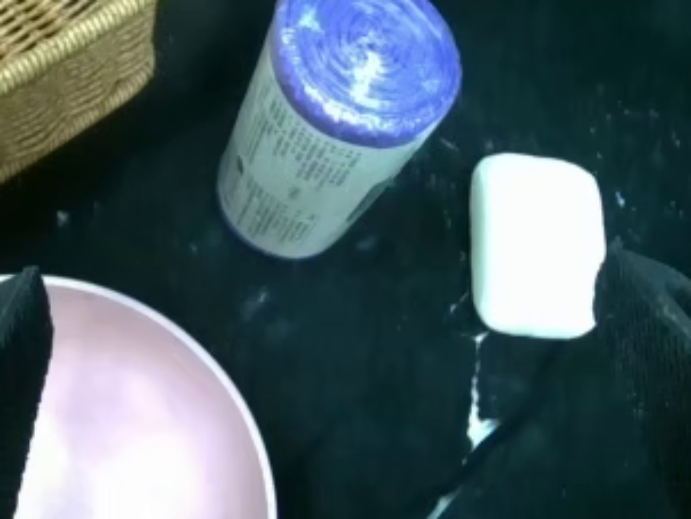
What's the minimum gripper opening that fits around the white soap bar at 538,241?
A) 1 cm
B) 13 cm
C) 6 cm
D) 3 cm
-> C
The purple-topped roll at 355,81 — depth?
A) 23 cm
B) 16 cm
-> A
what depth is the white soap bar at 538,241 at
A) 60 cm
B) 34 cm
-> B
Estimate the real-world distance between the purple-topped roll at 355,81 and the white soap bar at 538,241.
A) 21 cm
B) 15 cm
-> B
